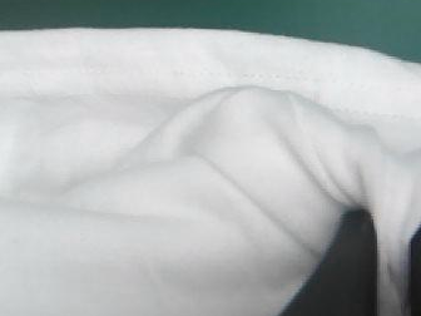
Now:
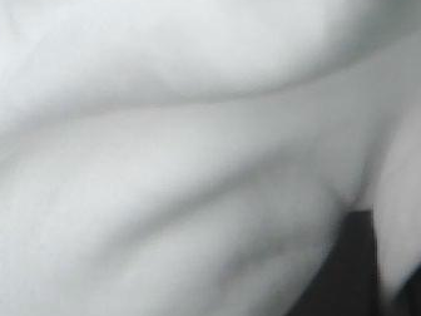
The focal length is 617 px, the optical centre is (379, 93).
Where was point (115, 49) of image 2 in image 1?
[116, 161]
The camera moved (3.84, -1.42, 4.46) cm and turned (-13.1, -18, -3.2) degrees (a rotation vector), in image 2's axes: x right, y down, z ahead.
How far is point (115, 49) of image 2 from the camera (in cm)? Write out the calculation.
In image 1: (116, 161)
Lens distortion: small
Corrected for the turn = (116, 161) rotated by (13.1, 18, 3.2) degrees = (325, 10)
Disparity in x = 325 - 115 = 210 px
Pixels from centre = 325 - 379 = -54 px
Depth = (focal length * move right - pixels from centre * move ahead) / disparity = (617 * 3.84 - (-54) * 4.46) / 210 = (2369.28 - (-240.84)) / 210 = 2610.12 / 210 = 12.4 cm
